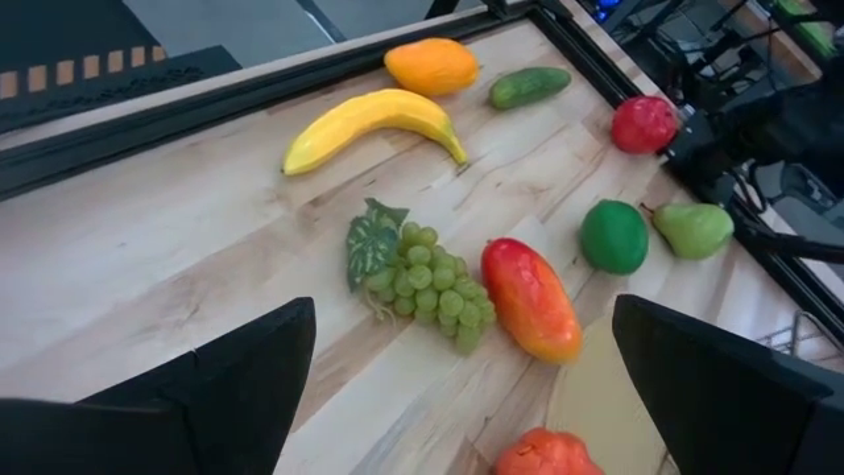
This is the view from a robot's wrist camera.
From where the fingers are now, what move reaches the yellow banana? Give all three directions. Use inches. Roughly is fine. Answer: 2in left, then 1in up, then 13in forward
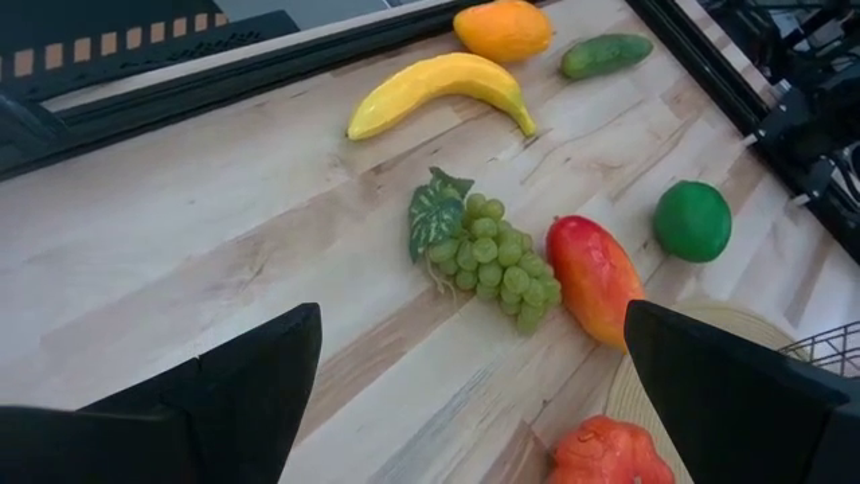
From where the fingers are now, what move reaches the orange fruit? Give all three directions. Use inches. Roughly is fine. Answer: 2in right, then 4in up, then 15in forward
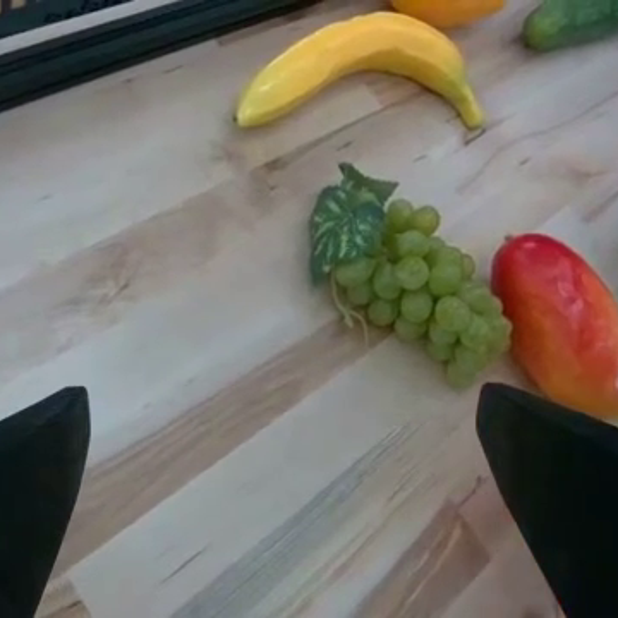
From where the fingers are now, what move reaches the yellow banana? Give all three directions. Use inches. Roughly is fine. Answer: 4in right, then 4in up, then 13in forward
